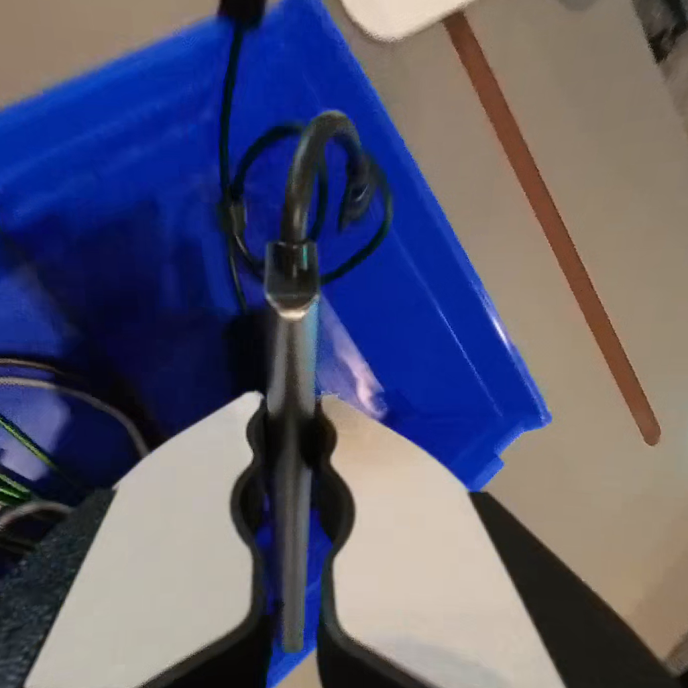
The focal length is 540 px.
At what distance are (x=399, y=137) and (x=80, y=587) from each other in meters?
0.220

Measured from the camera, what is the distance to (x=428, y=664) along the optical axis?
6.2cm

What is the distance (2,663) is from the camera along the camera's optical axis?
0.056 meters

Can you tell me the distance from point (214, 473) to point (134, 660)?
0.126ft

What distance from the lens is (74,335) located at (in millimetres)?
265

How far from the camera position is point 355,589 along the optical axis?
0.072 meters

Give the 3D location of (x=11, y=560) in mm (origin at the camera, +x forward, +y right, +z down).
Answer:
(227, -158, 103)

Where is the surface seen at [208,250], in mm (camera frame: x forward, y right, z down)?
(305, -76, -48)

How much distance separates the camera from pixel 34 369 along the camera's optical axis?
0.800 feet

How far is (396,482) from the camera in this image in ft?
0.314

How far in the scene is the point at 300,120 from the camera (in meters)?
0.275

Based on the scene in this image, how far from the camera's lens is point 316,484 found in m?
0.135

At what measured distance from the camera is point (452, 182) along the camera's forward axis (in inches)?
15.39

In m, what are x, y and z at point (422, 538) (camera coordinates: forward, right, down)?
(0.083, 0.012, 0.032)
